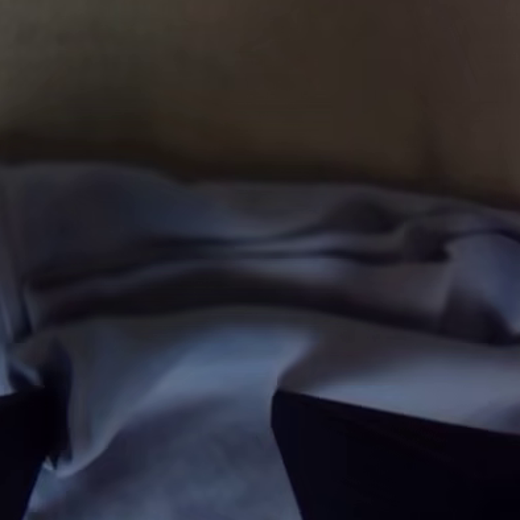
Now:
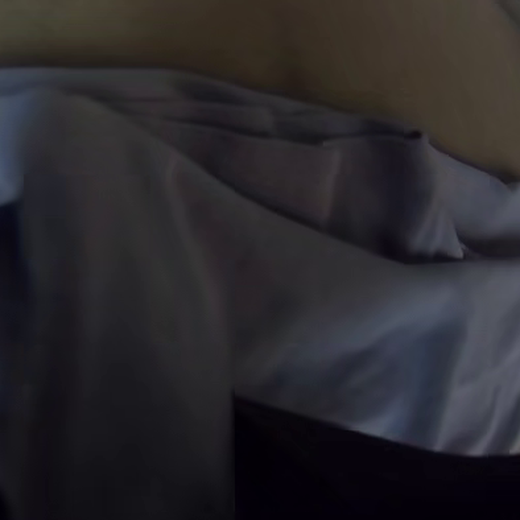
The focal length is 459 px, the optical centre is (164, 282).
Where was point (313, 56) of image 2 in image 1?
[447, 130]
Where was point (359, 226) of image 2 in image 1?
[474, 313]
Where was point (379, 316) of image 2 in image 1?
[478, 395]
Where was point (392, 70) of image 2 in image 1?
[516, 131]
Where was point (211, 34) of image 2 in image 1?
[358, 122]
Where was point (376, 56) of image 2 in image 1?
[503, 118]
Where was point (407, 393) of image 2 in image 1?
hidden
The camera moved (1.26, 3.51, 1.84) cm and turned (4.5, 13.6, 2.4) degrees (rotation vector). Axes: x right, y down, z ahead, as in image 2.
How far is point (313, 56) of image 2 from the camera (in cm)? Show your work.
In image 1: (447, 130)
Lens distortion: too large to triangulate
Estimated depth ≈ 14.8 cm
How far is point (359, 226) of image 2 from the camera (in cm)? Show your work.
In image 1: (474, 313)
Lens distortion: too large to triangulate
Estimated depth ≈ 13.1 cm
